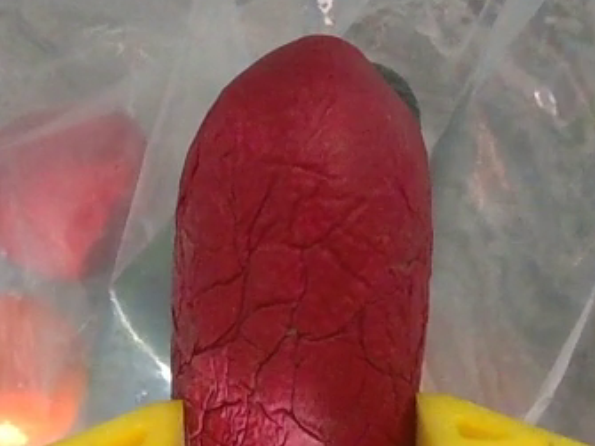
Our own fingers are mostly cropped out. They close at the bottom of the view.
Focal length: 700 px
**What is the up/down distance the TCP must travel in the tool frame to align with the dark red slice at (x=301, y=297) in centimeters? A rough figure will do.**
Offset is 2cm up.

